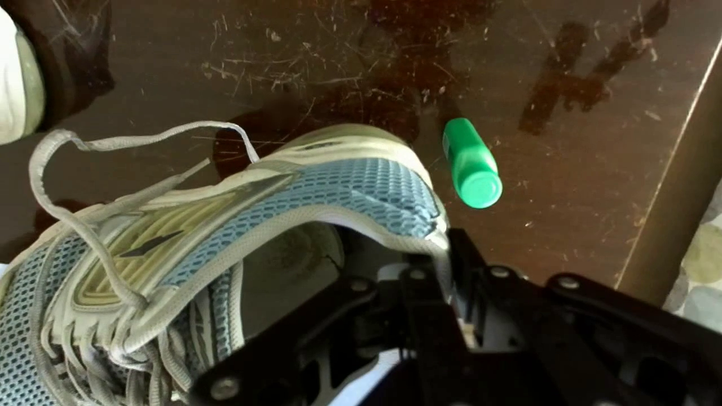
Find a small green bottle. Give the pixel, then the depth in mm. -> [474, 166], 238 mm
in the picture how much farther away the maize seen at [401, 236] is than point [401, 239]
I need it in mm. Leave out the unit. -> maize not found
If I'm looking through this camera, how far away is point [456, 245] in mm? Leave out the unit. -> 151
